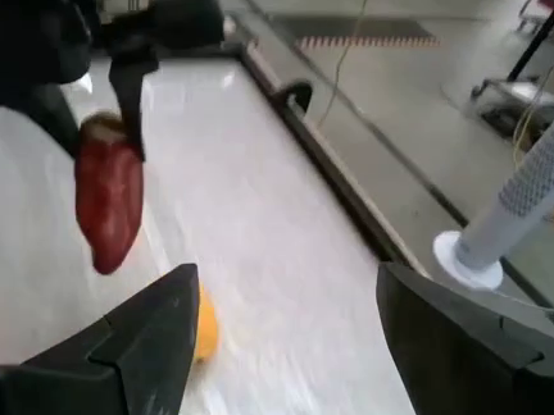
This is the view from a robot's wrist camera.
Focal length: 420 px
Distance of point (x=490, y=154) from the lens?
8.1 feet, roughly.
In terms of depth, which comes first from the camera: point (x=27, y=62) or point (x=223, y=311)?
Pretty sure it's point (x=27, y=62).
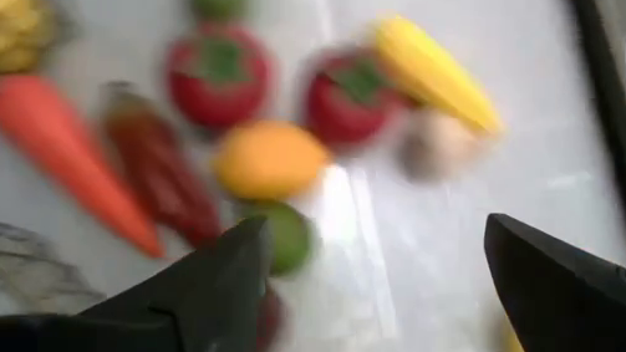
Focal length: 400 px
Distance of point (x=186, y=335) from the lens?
0.2 feet, roughly.
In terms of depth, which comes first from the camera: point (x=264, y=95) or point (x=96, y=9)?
Pretty sure it's point (x=264, y=95).
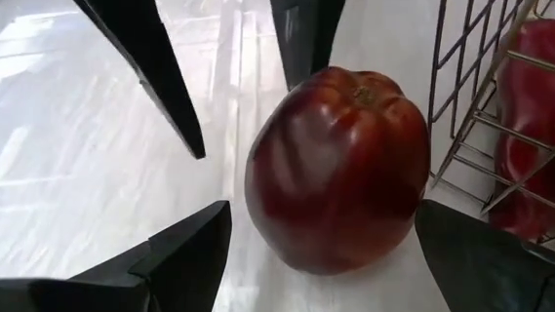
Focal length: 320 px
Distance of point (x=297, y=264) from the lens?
0.4 feet, roughly.
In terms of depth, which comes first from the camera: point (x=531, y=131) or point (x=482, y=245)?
Pretty sure it's point (x=482, y=245).
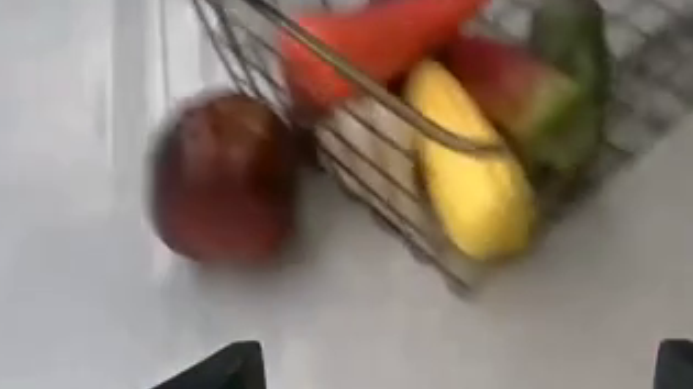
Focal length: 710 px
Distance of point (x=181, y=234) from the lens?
1.0 feet, roughly.
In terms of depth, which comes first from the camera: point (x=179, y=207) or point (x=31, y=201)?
Pretty sure it's point (x=179, y=207).
